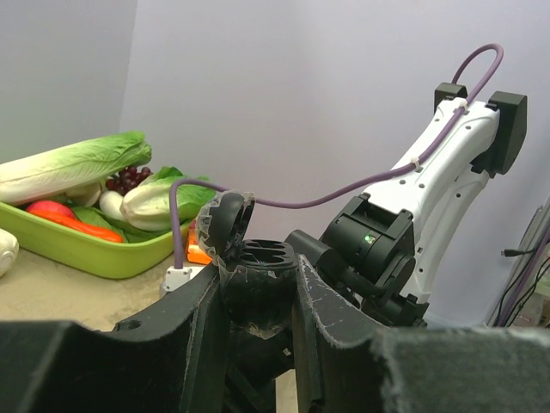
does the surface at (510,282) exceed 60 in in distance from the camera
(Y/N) N.
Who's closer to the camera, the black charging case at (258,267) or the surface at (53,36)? The black charging case at (258,267).
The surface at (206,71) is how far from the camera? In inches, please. 32 in.
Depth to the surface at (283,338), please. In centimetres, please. 29 cm.
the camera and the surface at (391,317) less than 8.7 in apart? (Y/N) N.
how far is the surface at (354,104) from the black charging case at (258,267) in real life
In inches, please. 27 in.
